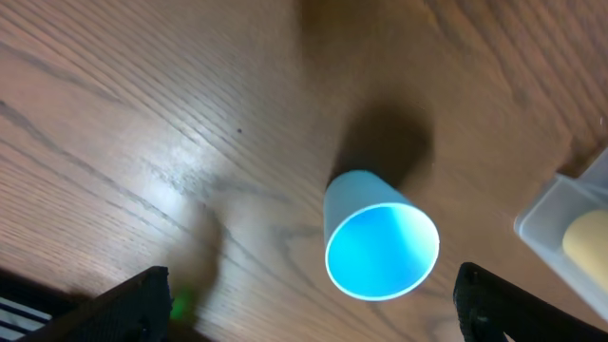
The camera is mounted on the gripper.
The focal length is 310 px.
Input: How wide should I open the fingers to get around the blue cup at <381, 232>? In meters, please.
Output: 0.072 meters
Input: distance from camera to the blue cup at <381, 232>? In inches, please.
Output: 10.5 inches
